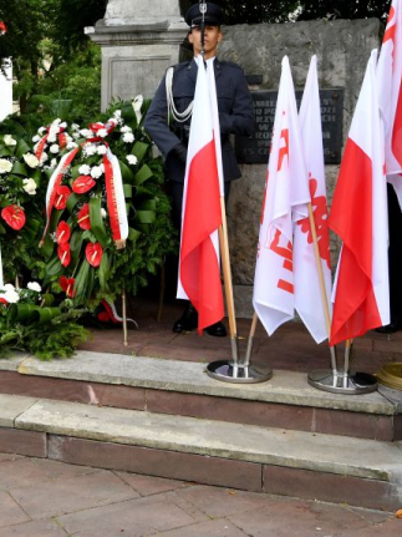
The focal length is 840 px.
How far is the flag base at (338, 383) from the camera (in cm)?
445.3
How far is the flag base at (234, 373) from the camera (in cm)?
463.3
